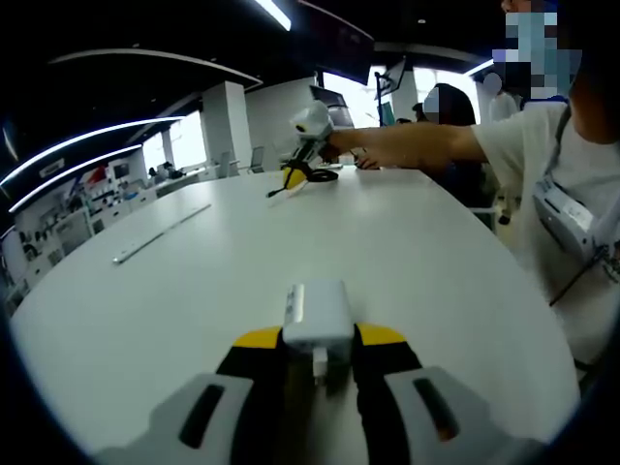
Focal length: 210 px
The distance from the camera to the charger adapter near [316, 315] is 0.094 m.
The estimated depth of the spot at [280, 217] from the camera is 0.331 m.
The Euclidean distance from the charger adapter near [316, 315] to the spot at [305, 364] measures 0.041 m.
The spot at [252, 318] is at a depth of 0.142 m.
